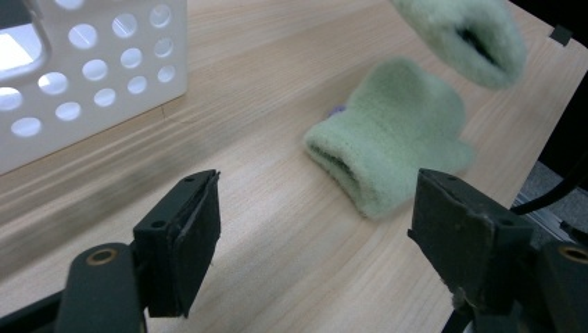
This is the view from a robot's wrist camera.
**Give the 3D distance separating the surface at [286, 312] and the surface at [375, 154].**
8.5 cm

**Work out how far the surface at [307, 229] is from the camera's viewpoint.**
14.4 cm

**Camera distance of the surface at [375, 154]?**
15.3 cm

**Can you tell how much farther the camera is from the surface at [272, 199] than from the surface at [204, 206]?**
6.7 cm

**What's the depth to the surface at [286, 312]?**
12.1 cm

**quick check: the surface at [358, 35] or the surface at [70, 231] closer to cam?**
The surface at [70, 231]

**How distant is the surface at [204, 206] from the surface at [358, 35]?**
22.7 cm

